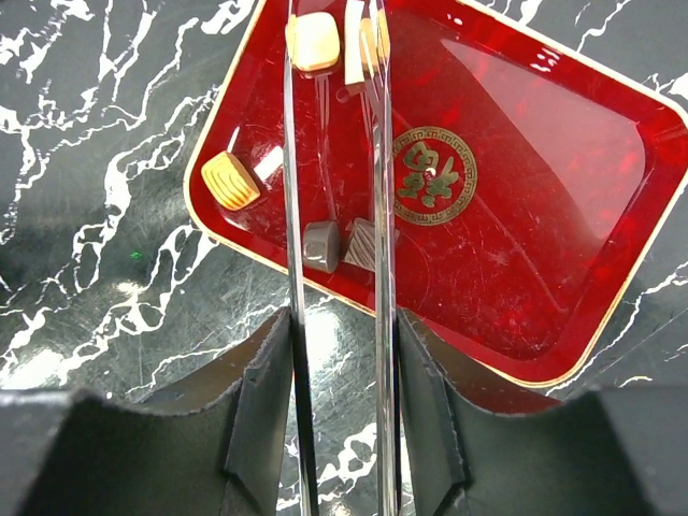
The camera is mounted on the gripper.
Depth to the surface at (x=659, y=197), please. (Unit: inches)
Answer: 8.8 in
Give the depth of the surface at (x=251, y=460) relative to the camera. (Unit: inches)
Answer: 3.3 in
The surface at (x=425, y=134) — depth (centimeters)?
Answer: 23.5 cm
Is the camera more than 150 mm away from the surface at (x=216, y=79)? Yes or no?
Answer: yes
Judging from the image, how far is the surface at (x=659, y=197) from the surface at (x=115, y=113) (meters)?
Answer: 0.307 m
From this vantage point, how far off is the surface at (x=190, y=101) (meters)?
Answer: 0.240 m
